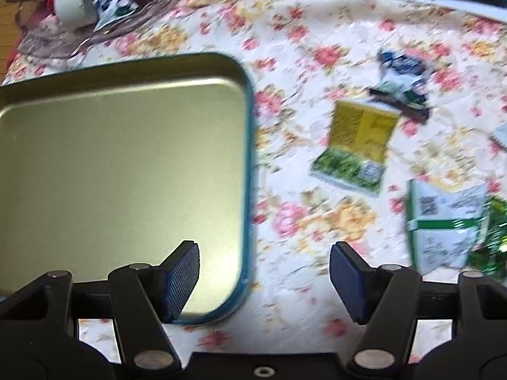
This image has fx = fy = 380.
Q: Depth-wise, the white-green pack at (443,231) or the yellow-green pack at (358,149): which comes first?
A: The white-green pack
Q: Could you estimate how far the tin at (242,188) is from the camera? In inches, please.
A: About 10.4 inches
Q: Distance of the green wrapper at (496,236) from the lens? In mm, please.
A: About 215 millimetres
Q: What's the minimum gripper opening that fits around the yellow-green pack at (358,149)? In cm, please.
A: About 4.2 centimetres
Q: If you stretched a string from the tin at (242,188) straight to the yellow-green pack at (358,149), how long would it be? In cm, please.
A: About 8.5 centimetres
